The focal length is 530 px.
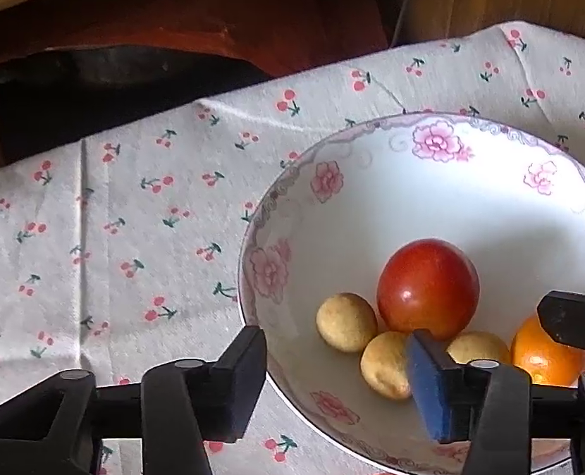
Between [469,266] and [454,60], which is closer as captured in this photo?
[469,266]

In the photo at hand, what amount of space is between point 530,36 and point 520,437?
0.316 m

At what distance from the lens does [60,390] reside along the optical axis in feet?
0.287

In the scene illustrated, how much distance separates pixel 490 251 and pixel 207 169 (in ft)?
0.528

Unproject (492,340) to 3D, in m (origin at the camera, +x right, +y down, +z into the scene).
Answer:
(0.077, 0.041, 0.192)

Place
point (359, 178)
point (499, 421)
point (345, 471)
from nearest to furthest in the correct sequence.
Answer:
1. point (499, 421)
2. point (345, 471)
3. point (359, 178)

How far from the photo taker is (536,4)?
318 millimetres

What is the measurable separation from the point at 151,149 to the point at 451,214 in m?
0.176

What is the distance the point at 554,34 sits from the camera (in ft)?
1.018

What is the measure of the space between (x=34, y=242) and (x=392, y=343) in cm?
20.3

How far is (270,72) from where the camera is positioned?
0.344 metres

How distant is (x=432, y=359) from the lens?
0.385 feet

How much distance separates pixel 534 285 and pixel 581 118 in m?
0.141

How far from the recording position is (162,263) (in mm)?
260

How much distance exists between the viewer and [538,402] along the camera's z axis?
0.089 m

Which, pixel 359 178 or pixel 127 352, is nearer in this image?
pixel 127 352

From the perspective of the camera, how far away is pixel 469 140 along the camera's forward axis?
260 millimetres

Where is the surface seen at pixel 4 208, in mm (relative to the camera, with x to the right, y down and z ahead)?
(-176, -16, 287)

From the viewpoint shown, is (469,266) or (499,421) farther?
(469,266)

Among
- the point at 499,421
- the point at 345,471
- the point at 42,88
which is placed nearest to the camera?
the point at 499,421

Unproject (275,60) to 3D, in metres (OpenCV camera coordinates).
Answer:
(-0.013, -0.120, 0.345)

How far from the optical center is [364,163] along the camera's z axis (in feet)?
0.859

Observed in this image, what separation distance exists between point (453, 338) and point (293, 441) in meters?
0.077
